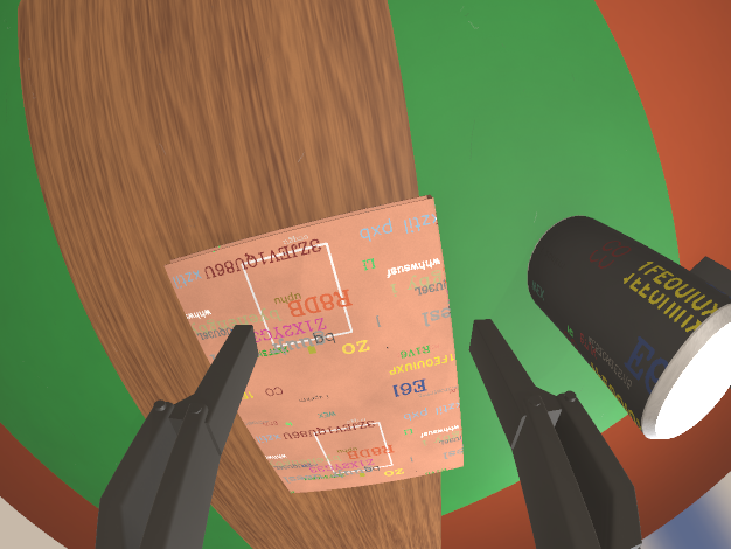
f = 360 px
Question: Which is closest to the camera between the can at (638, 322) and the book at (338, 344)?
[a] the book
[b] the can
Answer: [b]

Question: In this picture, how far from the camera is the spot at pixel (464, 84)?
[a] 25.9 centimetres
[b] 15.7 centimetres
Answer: [b]

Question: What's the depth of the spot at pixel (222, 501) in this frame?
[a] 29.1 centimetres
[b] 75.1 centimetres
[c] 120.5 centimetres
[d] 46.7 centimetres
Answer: [a]

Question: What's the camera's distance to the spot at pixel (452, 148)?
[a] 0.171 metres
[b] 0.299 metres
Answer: [a]

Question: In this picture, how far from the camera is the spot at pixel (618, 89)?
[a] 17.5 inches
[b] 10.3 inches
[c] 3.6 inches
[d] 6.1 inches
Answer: [d]

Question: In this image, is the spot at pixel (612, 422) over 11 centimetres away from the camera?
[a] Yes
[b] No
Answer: [a]

